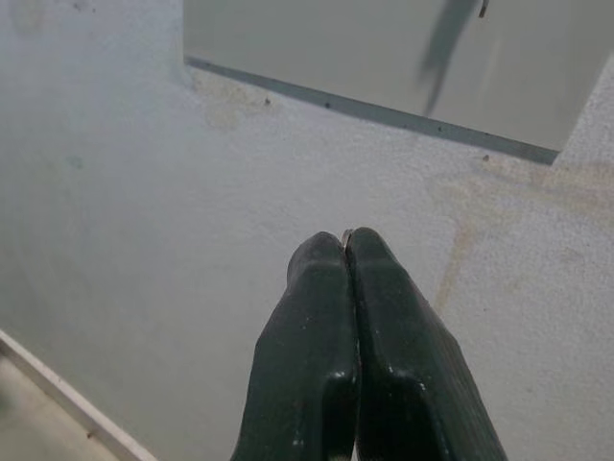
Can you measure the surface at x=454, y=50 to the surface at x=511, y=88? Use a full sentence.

The 3D distance between the surface at x=454, y=50 and the surface at x=511, y=88 comes to 4.0 centimetres.

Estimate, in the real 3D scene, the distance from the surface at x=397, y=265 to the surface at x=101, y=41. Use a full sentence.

distance from the surface at x=397, y=265 to the surface at x=101, y=41 is roughly 43.6 centimetres

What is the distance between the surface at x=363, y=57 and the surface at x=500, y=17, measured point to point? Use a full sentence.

From the surface at x=363, y=57 to the surface at x=500, y=17 it is 8.3 centimetres.

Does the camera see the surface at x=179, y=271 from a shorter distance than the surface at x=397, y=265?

no

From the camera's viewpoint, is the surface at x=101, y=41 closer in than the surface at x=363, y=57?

no

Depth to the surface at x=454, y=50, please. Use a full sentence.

The surface at x=454, y=50 lies at roughly 22.9 centimetres from the camera.

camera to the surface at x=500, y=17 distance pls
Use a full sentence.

Relative to the camera, the surface at x=500, y=17 sits at a depth of 21.2 centimetres.

